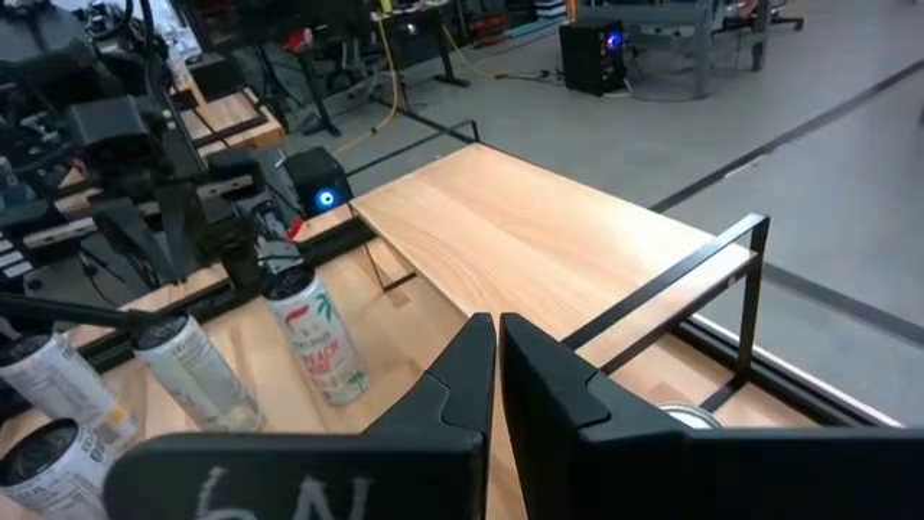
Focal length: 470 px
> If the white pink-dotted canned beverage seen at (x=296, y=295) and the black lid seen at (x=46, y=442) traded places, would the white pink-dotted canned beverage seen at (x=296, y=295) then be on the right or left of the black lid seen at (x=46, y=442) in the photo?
Left.
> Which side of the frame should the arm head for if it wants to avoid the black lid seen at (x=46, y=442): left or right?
Right.
